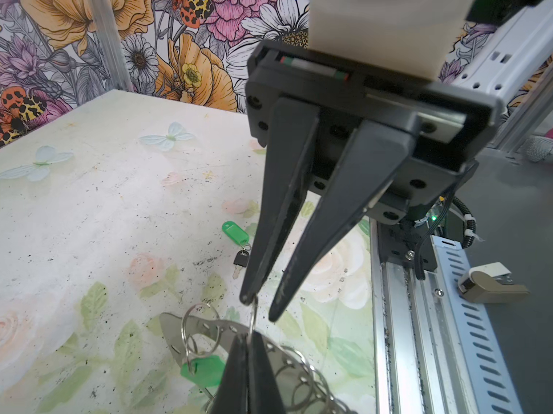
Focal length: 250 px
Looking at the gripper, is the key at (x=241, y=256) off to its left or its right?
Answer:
left
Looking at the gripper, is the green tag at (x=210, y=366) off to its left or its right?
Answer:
left
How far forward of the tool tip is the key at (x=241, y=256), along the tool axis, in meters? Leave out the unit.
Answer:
0.210
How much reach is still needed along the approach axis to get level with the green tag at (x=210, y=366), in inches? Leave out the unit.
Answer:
3.5
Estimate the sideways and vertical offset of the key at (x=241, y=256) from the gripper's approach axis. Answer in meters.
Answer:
0.012 left, then 0.116 down
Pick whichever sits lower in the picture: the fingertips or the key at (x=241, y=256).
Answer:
the fingertips
